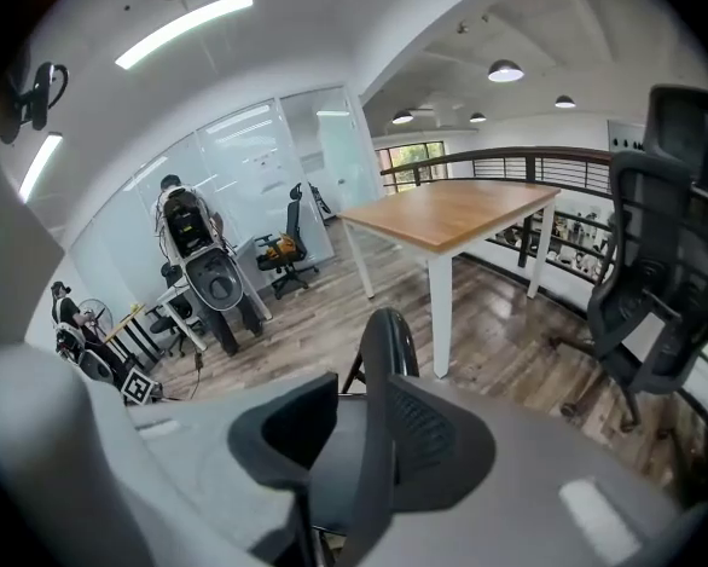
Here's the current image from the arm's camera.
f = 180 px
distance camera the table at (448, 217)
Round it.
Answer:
55 centimetres
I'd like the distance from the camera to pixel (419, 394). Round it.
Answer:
7 centimetres
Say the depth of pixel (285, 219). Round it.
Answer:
234 centimetres
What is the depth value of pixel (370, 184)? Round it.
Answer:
260 centimetres
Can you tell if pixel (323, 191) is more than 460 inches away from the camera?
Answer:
No
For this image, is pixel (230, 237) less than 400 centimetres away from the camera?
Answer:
Yes
